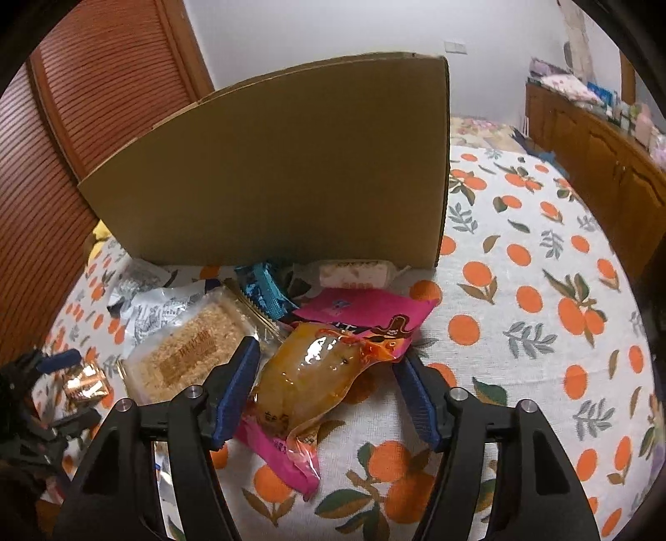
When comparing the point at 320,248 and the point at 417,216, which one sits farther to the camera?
the point at 320,248

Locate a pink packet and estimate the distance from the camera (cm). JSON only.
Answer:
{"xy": [366, 308], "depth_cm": 12.9}

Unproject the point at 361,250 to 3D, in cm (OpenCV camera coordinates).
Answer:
(2.2, -1.6, 15.5)

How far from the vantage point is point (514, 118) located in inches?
54.45

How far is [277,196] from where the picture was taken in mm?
133

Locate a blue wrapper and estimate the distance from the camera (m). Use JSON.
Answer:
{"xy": [262, 291], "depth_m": 0.152}

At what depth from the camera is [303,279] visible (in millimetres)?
175

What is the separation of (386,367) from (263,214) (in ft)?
0.360

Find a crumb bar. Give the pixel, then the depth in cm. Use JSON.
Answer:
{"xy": [187, 354], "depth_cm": 12.3}

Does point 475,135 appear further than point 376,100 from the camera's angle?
Yes

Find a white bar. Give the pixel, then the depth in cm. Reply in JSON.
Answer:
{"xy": [354, 273], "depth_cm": 15.3}

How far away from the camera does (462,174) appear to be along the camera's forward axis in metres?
0.223

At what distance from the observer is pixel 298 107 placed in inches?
3.55

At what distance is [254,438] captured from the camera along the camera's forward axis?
3.77 inches

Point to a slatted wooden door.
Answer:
(104, 83)

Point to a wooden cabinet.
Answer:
(604, 158)

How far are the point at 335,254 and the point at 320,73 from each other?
4.26 inches

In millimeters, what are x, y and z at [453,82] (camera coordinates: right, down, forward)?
(958, -1460, 1343)

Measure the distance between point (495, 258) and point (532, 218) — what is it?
7.3 cm

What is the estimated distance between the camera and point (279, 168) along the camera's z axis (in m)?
0.118

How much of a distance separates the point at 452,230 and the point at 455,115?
2.085 m

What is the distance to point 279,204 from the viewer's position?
13.8 cm

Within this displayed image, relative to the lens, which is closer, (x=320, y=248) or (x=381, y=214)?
(x=381, y=214)
